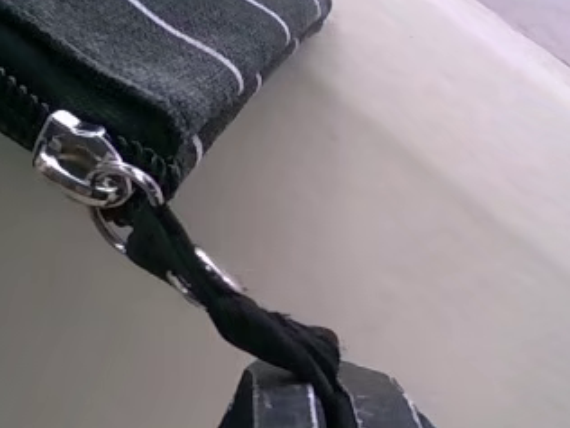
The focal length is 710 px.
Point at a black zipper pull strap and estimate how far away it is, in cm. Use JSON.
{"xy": [228, 307], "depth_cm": 8.1}
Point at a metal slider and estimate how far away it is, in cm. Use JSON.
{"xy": [80, 163], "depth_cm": 9.0}
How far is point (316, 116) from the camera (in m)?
0.178
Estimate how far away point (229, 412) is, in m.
0.075
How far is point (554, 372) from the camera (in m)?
0.163
